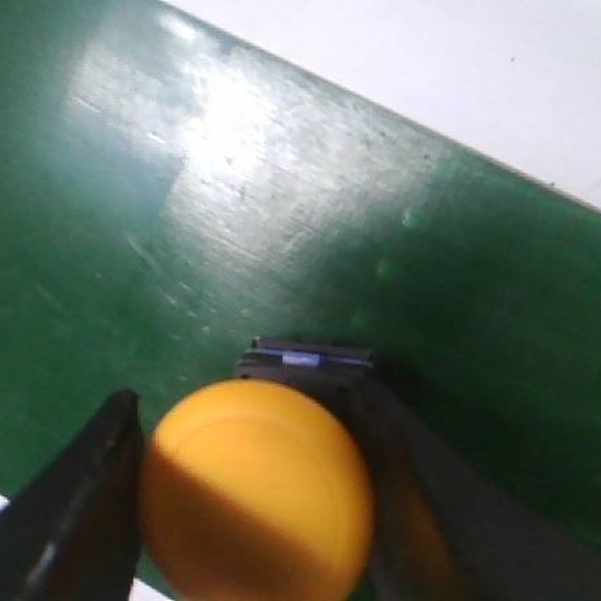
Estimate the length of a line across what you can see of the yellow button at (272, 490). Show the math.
Actual span: about 2.8 cm
Edge pixels: (140, 490), (371, 490)
Apparent span = 371 - 140 = 231 px
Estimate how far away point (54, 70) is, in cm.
19.5
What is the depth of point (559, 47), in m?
0.24
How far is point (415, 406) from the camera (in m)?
0.18
